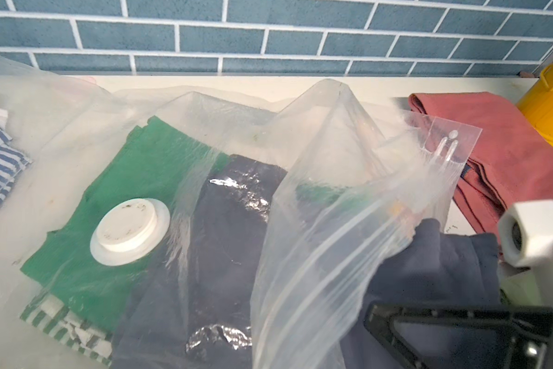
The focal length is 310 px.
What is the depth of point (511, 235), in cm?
17.6
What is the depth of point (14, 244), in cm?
26.1
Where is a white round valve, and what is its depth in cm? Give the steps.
Pixel: (131, 229)
Endpoints: (111, 209), (148, 253)
Size in the image = √((148 − 111)² + (253 − 209)²) = 57 px
True size ≈ 4.9 cm
Distance from the camera = focal length × true size ÷ size in the image = 310 × 4.9 ÷ 57 = 26.6 cm
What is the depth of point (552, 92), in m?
0.420
